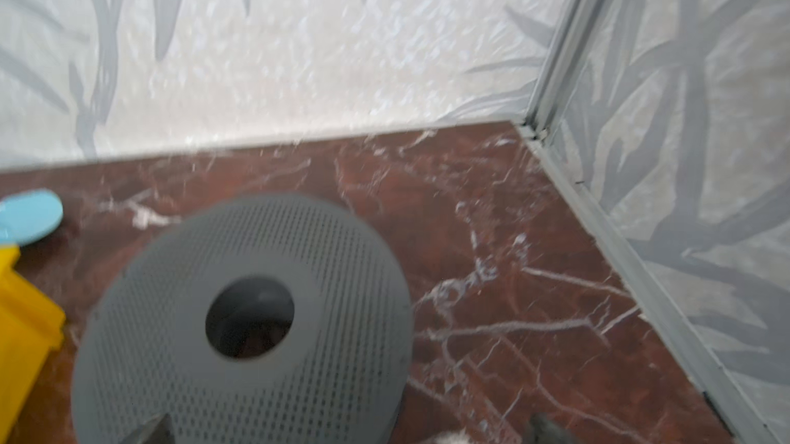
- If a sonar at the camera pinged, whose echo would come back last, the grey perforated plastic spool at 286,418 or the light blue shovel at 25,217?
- The light blue shovel.
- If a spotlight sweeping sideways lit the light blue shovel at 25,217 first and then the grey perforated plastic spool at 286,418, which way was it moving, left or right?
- Right.
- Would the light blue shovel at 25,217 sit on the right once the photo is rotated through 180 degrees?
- Yes.
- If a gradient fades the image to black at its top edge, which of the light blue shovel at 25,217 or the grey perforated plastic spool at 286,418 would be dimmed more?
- The light blue shovel.
